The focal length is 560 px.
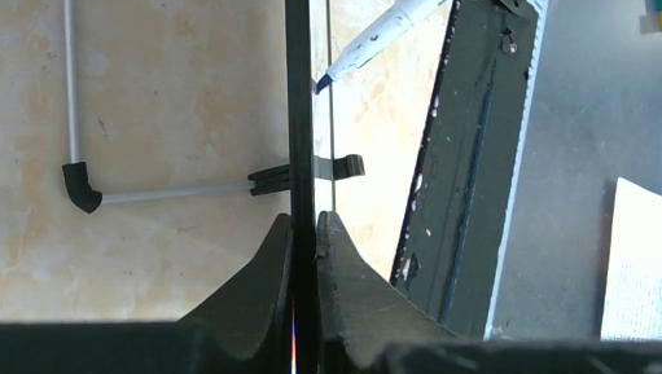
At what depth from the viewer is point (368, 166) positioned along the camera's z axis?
39.6 centimetres

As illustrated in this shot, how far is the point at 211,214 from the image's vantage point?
31.2 cm

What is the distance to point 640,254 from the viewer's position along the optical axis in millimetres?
681

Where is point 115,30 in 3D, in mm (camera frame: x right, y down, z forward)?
(-109, -79, 275)

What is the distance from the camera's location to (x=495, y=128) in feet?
1.625

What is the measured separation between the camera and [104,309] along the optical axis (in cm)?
27.3

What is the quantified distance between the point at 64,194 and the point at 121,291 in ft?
0.184

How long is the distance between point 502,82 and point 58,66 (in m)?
0.377

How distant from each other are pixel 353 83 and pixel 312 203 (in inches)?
10.45

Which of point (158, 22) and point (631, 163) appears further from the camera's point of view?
point (631, 163)

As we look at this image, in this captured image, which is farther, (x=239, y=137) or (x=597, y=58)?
(x=597, y=58)

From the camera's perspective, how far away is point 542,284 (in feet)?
1.783

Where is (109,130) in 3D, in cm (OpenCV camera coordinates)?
(-11.1, -2.8, 27.3)

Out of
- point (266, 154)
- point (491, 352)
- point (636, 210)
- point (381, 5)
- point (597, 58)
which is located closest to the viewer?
point (491, 352)

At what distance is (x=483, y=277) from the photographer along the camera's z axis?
48.2 centimetres

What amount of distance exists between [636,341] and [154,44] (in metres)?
0.290

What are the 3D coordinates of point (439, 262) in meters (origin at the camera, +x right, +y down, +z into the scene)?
(0.085, 0.058, 0.447)

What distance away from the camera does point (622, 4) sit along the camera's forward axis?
2.252 feet

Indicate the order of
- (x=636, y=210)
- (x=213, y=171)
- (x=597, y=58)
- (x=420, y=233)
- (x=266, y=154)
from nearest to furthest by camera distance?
1. (x=213, y=171)
2. (x=266, y=154)
3. (x=420, y=233)
4. (x=597, y=58)
5. (x=636, y=210)

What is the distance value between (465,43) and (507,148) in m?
0.103

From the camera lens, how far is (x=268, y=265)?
0.342ft

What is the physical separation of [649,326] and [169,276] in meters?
0.626

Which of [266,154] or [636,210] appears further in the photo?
[636,210]
